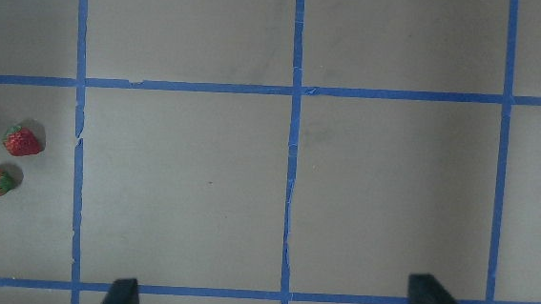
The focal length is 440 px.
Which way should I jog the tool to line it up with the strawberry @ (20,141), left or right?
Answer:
left
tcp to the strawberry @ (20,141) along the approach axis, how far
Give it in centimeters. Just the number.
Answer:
31.7
